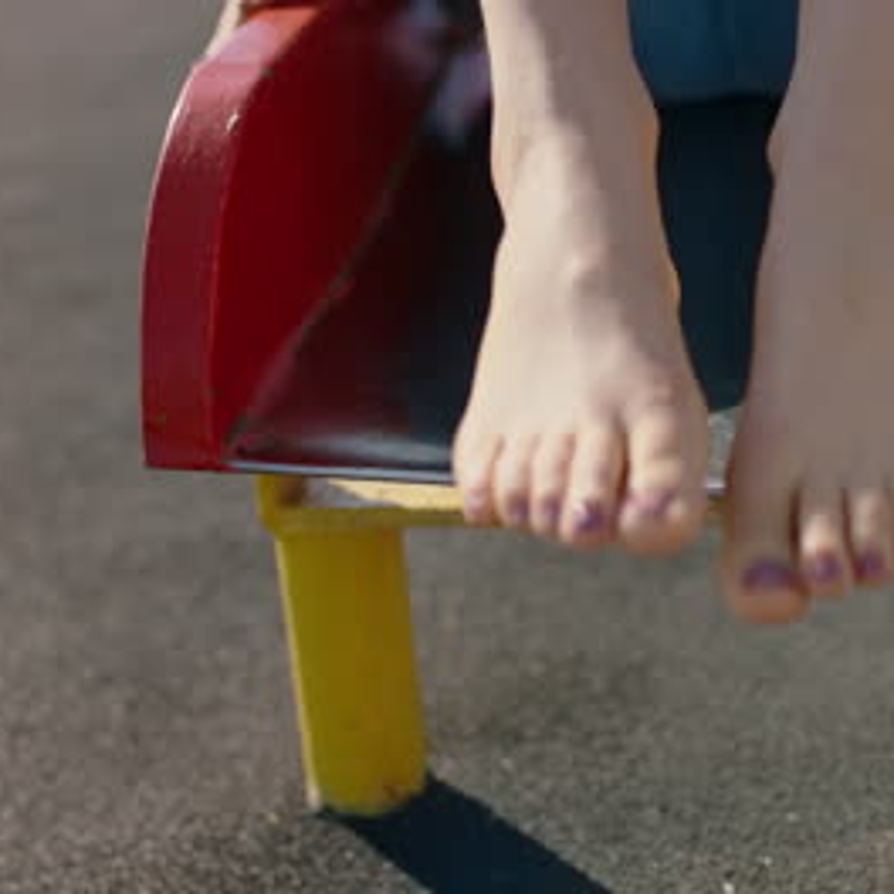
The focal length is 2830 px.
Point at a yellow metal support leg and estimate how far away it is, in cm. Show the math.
Location: (350, 662)
Endpoints: (279, 482), (374, 814)
Apparent span = √((374 − 279)² + (814 − 482)²) = 345 px
Real span ≈ 13.8 cm
Depth = focal length × real span ÷ apparent span = 2830 × 13.8 ÷ 345 = 113.2 cm
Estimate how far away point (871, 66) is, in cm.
100.6
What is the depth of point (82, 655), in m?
1.29
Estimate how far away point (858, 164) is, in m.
1.00
